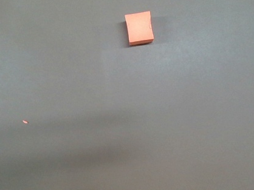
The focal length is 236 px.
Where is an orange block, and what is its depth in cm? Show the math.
Position in the image: (139, 28)
Edge pixels: (137, 13), (142, 44)
Size in pixels = sqrt((142 - 137)^2 + (44 - 13)^2) = 31 px
True size ≈ 7.1 cm
Distance = focal length * true size / size in pixels = 236 * 7.1 / 31 = 54.1 cm
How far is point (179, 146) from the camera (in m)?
0.66
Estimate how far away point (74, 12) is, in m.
0.59
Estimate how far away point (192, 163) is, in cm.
67.3
